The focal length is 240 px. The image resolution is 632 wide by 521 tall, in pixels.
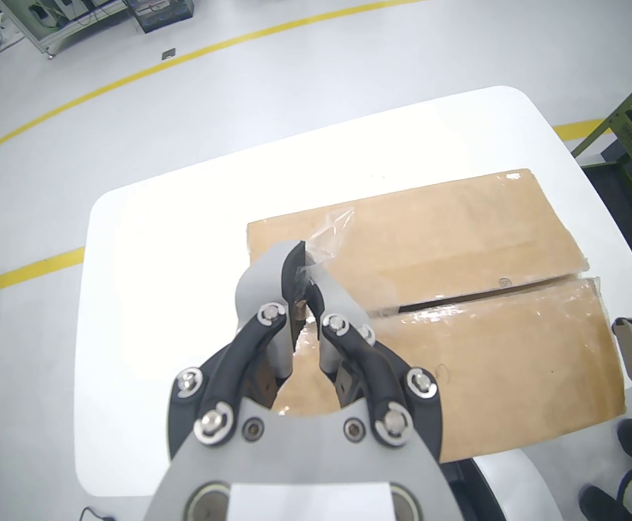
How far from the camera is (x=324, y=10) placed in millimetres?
1696

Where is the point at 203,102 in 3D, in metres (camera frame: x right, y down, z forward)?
(-0.729, -1.032, 1.483)

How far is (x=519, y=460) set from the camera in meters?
0.524

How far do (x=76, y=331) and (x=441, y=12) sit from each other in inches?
118.09

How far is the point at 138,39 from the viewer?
1.860 meters

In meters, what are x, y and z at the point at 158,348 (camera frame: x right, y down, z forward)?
(-0.271, 0.152, 0.389)

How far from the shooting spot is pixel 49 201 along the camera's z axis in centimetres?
134.1

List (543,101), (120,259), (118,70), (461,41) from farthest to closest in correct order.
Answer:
(118,70), (461,41), (543,101), (120,259)

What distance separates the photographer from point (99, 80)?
1.714m

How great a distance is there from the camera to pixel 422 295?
214mm

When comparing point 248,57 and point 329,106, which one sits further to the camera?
point 248,57

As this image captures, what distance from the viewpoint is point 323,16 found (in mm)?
1672

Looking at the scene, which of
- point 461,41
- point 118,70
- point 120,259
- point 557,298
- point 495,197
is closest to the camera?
point 557,298

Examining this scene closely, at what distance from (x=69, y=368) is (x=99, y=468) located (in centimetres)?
105.4

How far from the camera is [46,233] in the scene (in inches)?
49.62

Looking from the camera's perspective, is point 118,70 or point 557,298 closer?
point 557,298

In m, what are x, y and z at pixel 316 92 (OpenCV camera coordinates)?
(0.004, -1.012, 1.413)

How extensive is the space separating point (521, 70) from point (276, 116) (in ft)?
4.910

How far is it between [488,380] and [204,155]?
5.096ft

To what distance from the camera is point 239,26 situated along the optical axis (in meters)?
1.737

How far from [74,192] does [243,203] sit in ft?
5.405

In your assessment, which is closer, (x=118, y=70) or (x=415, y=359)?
(x=415, y=359)

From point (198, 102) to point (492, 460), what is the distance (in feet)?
7.024
